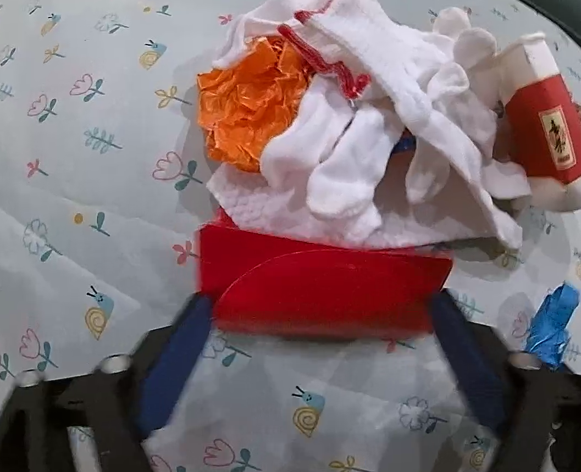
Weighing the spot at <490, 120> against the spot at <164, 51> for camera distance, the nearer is the spot at <490, 120>.
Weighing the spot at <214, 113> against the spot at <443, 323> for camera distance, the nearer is the spot at <443, 323>.
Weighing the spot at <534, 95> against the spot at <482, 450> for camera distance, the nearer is the spot at <534, 95>.
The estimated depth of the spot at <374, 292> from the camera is 111 mm.
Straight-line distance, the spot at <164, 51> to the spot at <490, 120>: 177 mm.
